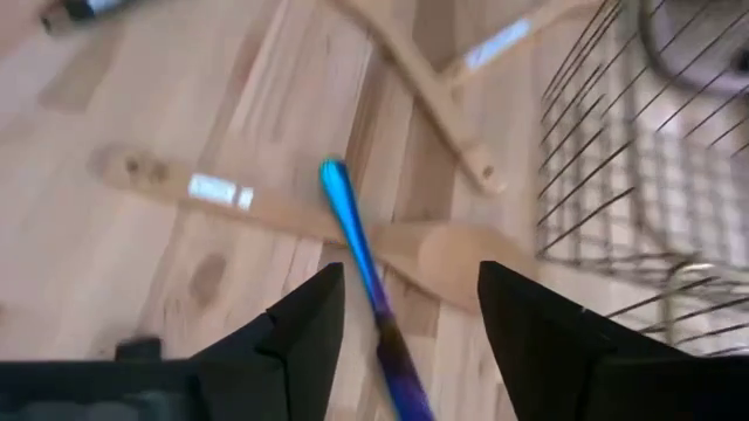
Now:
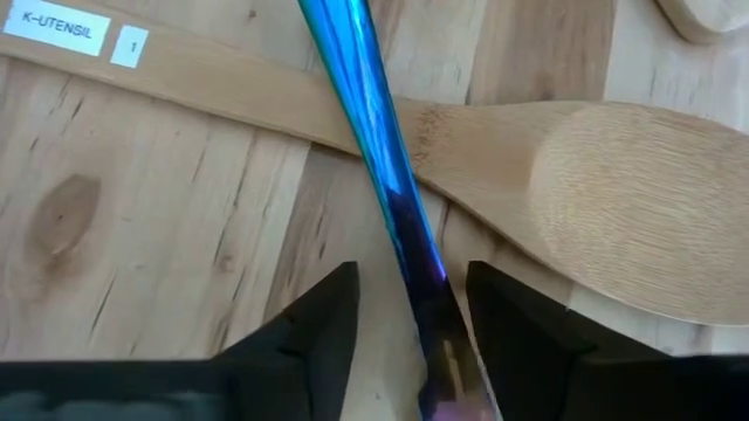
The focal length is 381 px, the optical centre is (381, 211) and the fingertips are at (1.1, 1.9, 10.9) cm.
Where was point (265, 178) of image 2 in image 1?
[303, 256]
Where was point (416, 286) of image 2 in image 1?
[374, 300]
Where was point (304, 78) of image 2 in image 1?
[322, 213]
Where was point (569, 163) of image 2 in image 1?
[435, 248]
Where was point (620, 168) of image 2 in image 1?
[457, 250]
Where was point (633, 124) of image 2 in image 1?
[462, 231]
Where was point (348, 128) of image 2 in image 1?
[342, 233]
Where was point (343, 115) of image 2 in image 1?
[340, 228]
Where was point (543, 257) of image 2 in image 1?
[426, 287]
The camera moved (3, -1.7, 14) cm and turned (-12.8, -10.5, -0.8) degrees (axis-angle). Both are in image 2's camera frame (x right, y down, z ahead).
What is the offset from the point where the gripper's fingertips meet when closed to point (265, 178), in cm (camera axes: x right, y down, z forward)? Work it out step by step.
Same point in image 1: (303, 256)
Lens distortion: small
Without the rotation = (303, 256) rotated by (12.8, 10.5, 0.8) degrees = (374, 170)
Disparity in x = 374 − 265 = 109 px
Pixels from centre = 374 − 381 = -7 px
Depth = (focal length × move right − pixels from centre × move ahead) ÷ disparity = (381 × 3 − (-7) × 14) ÷ 109 = (1143 − (-98)) ÷ 109 = 1241 ÷ 109 = 11.4 cm
Right of the camera = (x − centre x) × depth ÷ focal length = (265 − 381) × 11.4 ÷ 381 = -3.5 cm
Down from the camera = (y − centre y) × depth ÷ focal length = (178 − 211) × 11.4 ÷ 381 = -1.0 cm
Offset = (right, down, depth) − fingertips = (-3.5, -1.0, 11.4) − (1.1, 1.9, 10.9) = (-4.6, -2.9, 0.5) cm
Would the fingertips close on that exact spot? no
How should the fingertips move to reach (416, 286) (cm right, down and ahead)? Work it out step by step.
Same point in image 1: (374, 300)
Lens distortion: small
Without the rotation = (374, 300) rotated by (12.8, 10.5, 0.8) degrees = (443, 214)
Disparity in y = 214 − 286 = -72 px
Pixels from centre = 214 − 211 = 3 px
Depth = (focal length × move down − pixels from centre × move ahead) ÷ disparity = (381 × (-1.7) − 3 × 14) ÷ (-72) = (-647.7 − 42) ÷ (-72) = -689.7 ÷ (-72) = 9.6 cm
Right of the camera = (x − centre x) × depth ÷ focal length = (416 − 381) × 9.6 ÷ 381 = 0.9 cm
Down from the camera = (y − centre y) × depth ÷ focal length = (286 − 211) × 9.6 ÷ 381 = 1.9 cm
Offset = (right, down, depth) − fingertips = (0.9, 1.9, 9.6) − (1.1, 1.9, 10.9) = (-0.2, 0.0, -1.3) cm
Would the fingertips close on that exact spot? yes
